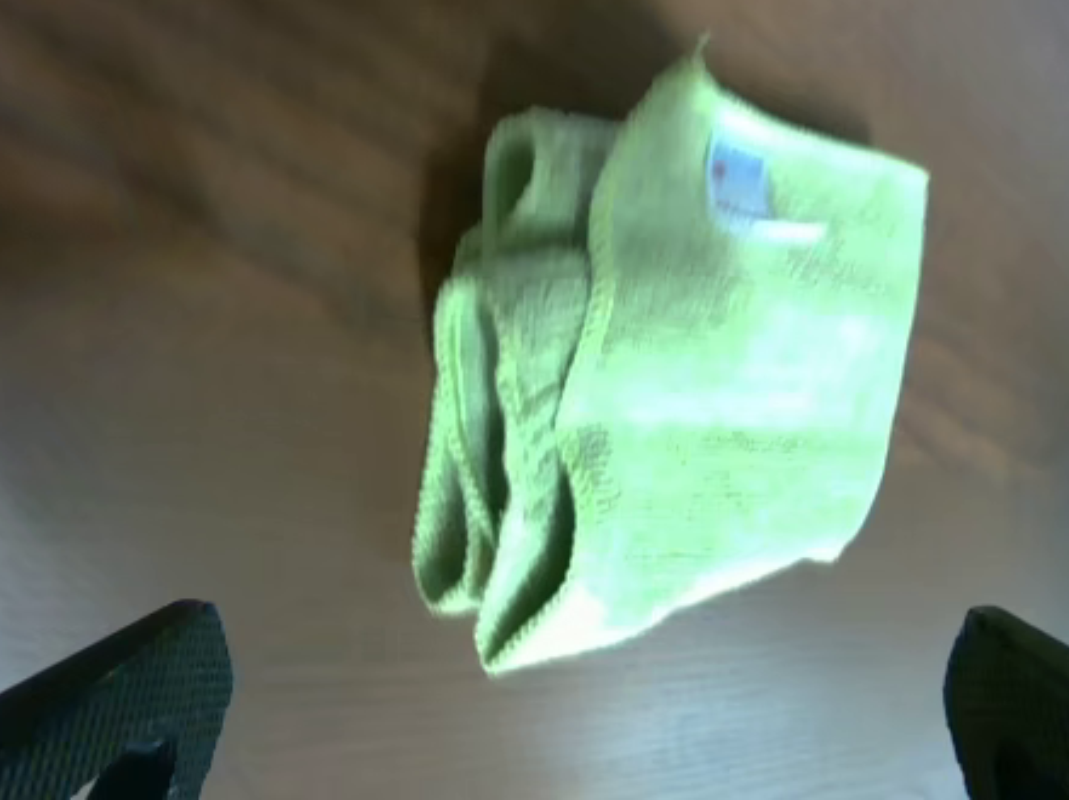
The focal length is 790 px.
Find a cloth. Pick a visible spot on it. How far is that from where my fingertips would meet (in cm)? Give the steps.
Where the fingertips would meet: at (573, 643), depth ≈ 9.5 cm
Cloth: at (675, 306), depth ≈ 16.5 cm
Forward = object depth − fingertip depth = 16.5 − 9.5 = 7.0 cm
Right of the fingertips ≈ 2.1 cm
Down from the fingertips ≈ -4.6 cm
Straight-line distance = √(forward² + right² + down²) = √(7.0² + 2.1² + (-4.6)²) = 8.6 cm
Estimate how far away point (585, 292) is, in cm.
15.2
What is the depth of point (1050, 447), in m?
0.445
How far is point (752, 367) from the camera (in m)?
0.185
